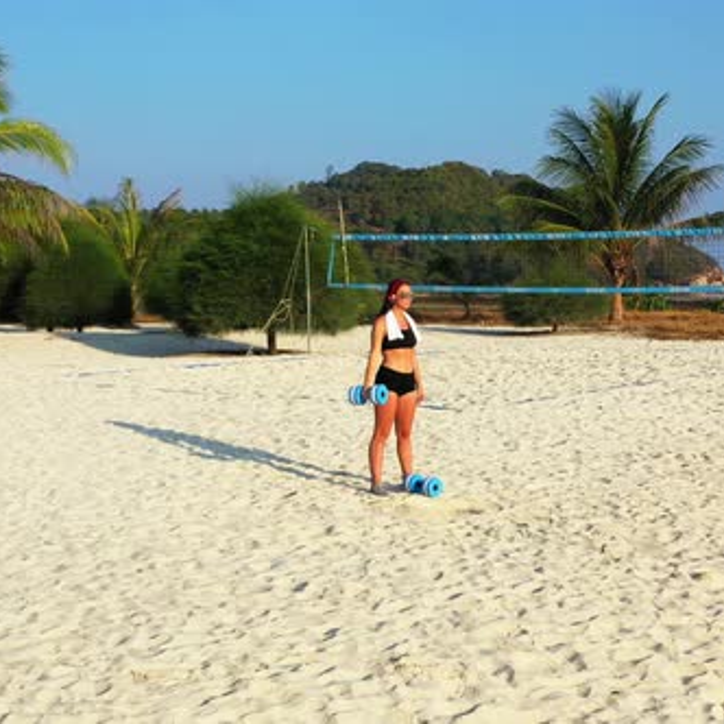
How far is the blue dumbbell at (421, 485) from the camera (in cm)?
627.3
